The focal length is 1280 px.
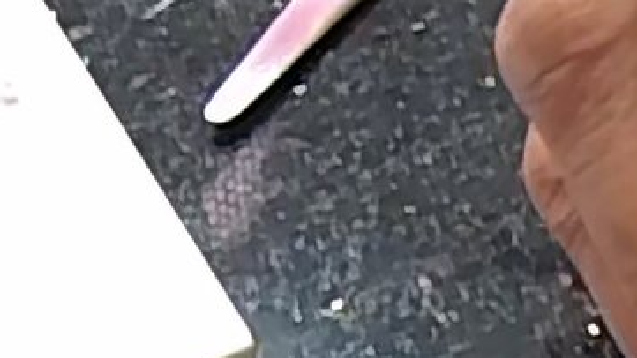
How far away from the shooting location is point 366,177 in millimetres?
172

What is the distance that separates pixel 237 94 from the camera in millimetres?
180

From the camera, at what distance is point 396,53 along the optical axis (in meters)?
0.192

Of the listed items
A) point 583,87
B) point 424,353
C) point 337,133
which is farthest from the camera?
point 337,133

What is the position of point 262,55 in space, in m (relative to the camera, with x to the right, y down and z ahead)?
(-0.008, -0.018, 0.185)

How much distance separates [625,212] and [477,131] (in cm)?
7.8

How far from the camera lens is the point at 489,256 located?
6.30 inches

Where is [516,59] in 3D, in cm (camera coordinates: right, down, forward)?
(1.6, -1.0, 10.5)

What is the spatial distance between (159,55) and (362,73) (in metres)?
0.031

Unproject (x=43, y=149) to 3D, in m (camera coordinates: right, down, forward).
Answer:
(-0.035, -0.004, 0.167)

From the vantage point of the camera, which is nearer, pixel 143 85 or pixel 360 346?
pixel 360 346

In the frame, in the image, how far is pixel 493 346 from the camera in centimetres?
14.9

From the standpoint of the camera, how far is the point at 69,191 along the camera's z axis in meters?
0.165

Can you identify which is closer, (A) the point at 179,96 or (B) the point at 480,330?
(B) the point at 480,330

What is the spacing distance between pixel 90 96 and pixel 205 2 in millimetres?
38

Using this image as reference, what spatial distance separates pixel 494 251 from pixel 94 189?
0.051m

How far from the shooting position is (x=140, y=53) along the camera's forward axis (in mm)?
196

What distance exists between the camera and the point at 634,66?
9.8 cm

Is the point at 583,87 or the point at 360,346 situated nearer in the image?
the point at 583,87

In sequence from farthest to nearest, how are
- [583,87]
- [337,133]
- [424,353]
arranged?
[337,133] → [424,353] → [583,87]

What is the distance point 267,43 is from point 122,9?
0.029 metres

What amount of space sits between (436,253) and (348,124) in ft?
0.092

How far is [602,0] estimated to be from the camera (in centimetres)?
9.9
